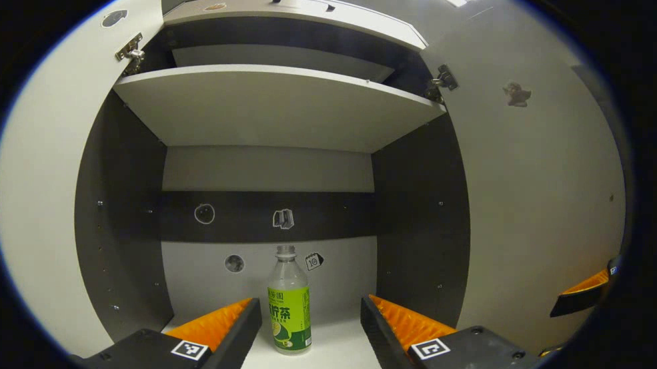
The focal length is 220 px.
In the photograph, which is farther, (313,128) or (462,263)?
(313,128)

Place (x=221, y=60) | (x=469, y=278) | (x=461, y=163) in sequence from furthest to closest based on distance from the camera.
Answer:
(x=221, y=60) > (x=461, y=163) > (x=469, y=278)

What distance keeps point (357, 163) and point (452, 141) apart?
261mm

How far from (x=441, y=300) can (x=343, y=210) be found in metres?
0.301

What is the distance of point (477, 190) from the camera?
242 mm

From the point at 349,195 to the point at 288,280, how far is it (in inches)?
11.09

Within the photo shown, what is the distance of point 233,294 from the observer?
0.357 meters

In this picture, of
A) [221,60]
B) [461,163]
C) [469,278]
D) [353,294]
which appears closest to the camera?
[469,278]

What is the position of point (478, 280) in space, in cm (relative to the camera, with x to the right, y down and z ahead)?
(21.3, 14.3, 21.3)

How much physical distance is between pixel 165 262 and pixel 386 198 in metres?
0.517

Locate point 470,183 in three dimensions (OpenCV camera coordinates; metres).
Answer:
(0.201, -0.006, 0.255)

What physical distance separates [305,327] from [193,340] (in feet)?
0.806

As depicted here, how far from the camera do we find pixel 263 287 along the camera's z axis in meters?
0.382

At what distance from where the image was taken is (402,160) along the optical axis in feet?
1.400

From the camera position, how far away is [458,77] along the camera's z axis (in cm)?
25.1

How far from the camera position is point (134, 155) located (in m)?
0.235

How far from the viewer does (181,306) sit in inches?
12.10

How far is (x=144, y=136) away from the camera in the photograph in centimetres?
26.3

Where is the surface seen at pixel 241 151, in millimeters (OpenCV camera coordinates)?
(-187, -84, 430)

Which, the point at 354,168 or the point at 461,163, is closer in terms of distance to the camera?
the point at 461,163

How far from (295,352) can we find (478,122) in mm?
483

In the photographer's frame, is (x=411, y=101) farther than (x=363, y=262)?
No

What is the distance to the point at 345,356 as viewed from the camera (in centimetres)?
23.8
